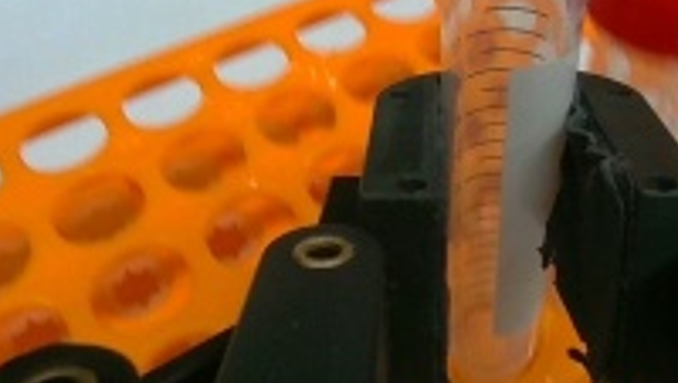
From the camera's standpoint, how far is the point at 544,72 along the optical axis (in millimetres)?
72

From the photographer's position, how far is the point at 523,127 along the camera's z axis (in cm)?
7.6

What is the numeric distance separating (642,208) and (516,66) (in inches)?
0.72

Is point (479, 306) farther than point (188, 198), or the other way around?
point (188, 198)

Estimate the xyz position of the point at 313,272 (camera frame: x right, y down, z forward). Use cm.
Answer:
(-0.2, 0.7, 6.8)

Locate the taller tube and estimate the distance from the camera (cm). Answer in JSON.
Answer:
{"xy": [513, 25], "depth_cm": 6.8}

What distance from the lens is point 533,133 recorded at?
77 millimetres

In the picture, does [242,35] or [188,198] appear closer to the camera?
[188,198]

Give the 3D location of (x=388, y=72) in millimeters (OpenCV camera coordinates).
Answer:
(12, -29, 181)

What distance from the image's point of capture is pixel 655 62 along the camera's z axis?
0.253 feet

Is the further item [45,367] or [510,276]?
[510,276]

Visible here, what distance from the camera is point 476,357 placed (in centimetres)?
11.1

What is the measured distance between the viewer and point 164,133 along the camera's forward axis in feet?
0.553

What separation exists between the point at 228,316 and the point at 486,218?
6.7 cm

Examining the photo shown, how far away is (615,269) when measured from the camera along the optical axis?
0.068 meters

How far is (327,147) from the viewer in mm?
163
